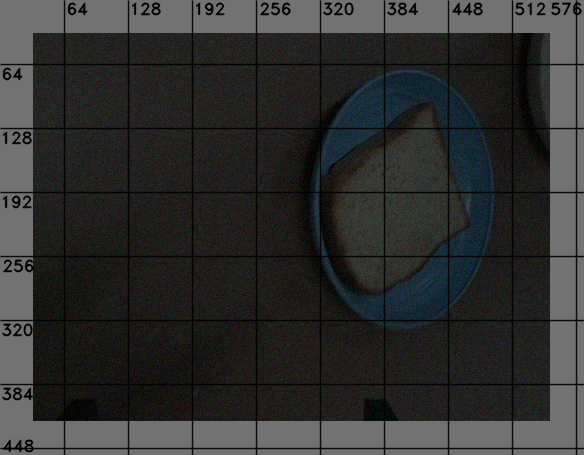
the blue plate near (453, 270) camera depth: 40 centimeters
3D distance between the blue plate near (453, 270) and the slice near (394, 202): 10 centimeters
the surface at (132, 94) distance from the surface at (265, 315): 17 centimeters
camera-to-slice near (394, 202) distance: 34 centimeters
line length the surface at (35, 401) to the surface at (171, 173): 15 centimeters
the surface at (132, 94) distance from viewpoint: 25 centimeters
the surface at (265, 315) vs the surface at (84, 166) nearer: the surface at (84, 166)
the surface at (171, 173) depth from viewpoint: 27 centimeters
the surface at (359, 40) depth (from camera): 35 centimeters
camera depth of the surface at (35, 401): 23 centimeters
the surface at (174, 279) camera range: 27 centimeters
